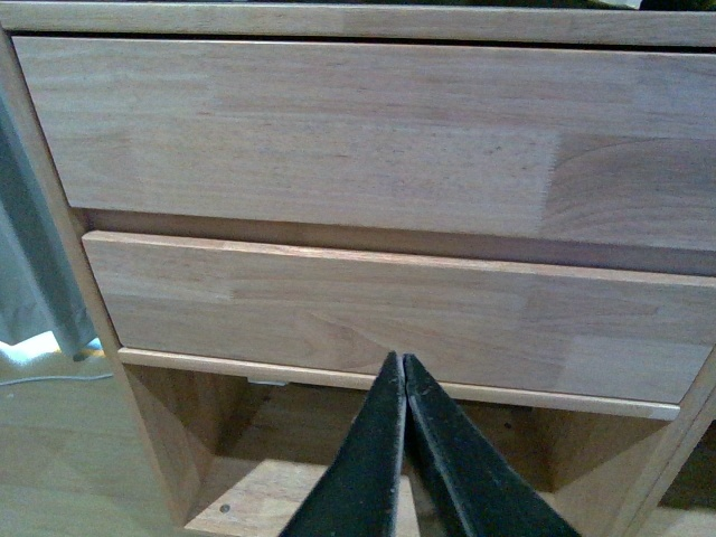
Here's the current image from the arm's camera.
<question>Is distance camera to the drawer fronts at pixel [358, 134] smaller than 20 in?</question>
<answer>Yes.</answer>
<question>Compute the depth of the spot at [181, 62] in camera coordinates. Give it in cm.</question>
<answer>~30 cm.</answer>
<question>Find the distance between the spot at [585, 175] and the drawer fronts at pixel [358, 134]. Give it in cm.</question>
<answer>~16 cm.</answer>
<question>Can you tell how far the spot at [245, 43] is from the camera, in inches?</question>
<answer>~11 in.</answer>
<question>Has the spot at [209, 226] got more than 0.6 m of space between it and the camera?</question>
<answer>No.</answer>
